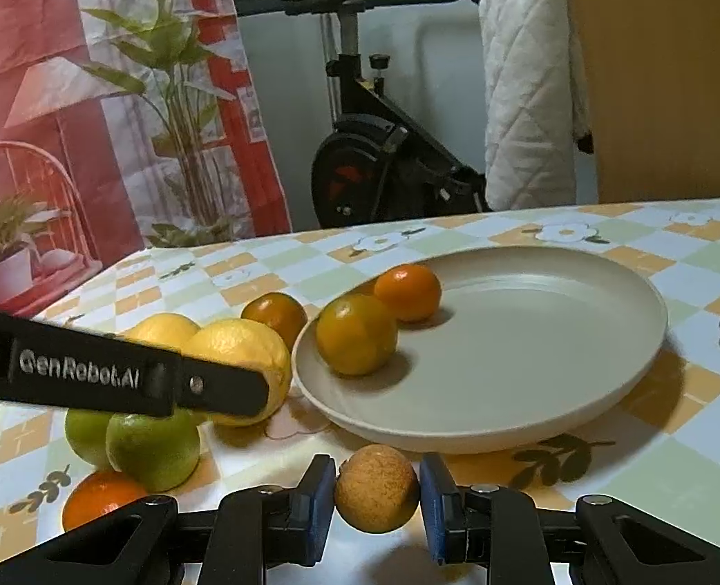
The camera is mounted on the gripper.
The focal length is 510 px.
Say the depth of the small speckled tan fruit at 377,488. Report lengths in metres.
=> Approximately 0.123 m.
Say the depth of point 459,141. Report lengths in metres.
=> Approximately 1.486 m.
Say the depth of point 407,200. Report lengths in metres.
=> Approximately 1.335 m.
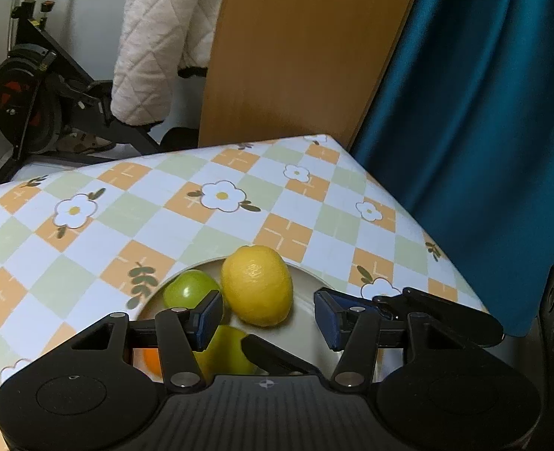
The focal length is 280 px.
Say the depth of the orange at 152,361. Report lengths in metres.
=> Approximately 0.156 m.
Say the depth of the checked flower-print cloth at 214,198. Report lengths in metres.
=> Approximately 0.324 m.
Say the depth of the teal curtain at 479,108. Report lengths in metres.
=> Approximately 0.333 m.
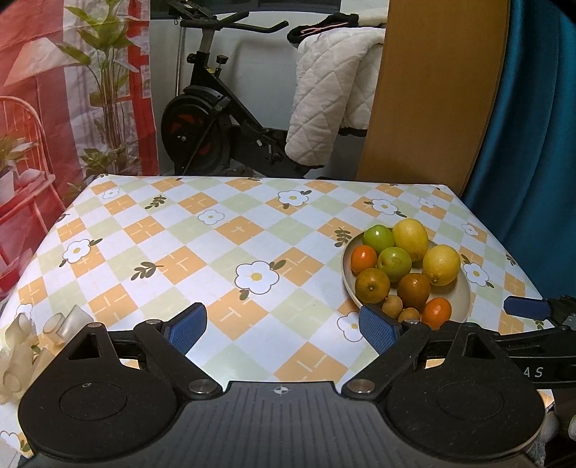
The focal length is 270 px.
Say the depth of the white quilted blanket at 327,104. Report lengths in metres.
=> Approximately 0.744 m.
Say the depth of the wooden board at 436,90. Report lengths in metres.
=> Approximately 0.502 m.
Say the depth of the checked cloth at 172,259. Report lengths in metres.
=> Approximately 0.352 m.
